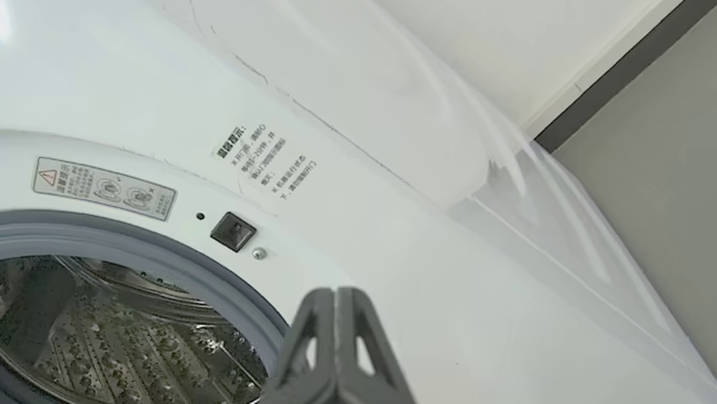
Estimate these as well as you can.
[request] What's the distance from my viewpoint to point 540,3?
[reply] 33.5 in.
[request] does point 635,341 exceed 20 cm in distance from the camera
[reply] Yes.
